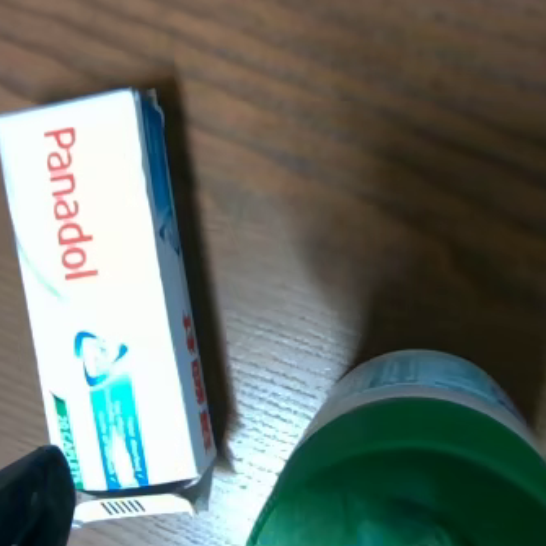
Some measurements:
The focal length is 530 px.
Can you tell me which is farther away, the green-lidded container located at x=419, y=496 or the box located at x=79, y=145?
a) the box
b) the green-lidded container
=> a
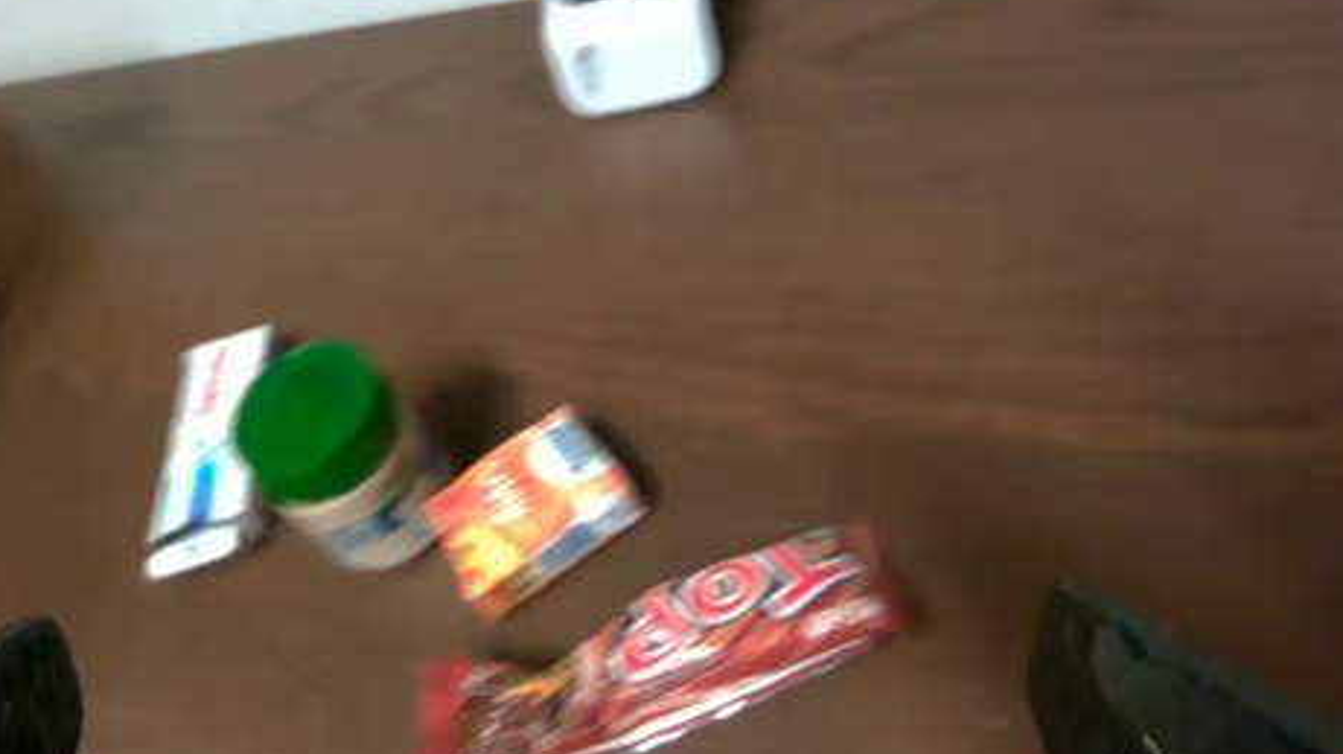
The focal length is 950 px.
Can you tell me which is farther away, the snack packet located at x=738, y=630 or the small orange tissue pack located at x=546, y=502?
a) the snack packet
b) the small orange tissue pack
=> b
